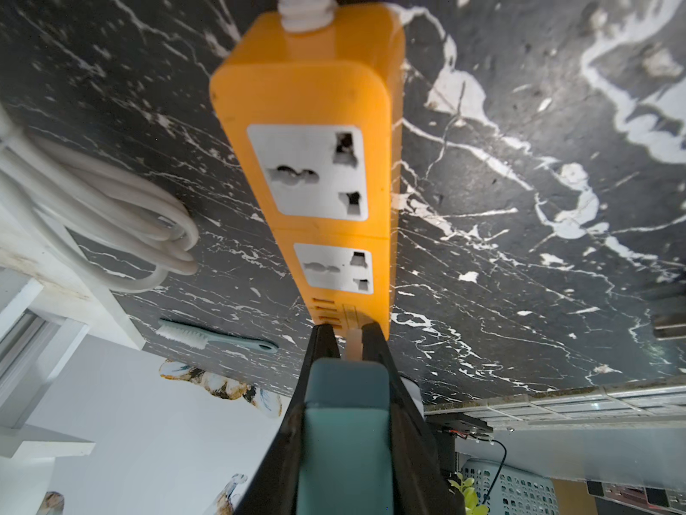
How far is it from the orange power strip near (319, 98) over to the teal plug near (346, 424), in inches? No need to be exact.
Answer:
3
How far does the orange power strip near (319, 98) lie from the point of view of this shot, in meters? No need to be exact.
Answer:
0.07
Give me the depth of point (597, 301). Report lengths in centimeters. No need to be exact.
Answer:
15
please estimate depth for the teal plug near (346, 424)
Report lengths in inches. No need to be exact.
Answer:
3
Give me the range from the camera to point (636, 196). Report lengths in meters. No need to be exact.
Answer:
0.10
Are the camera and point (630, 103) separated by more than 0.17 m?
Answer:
No.
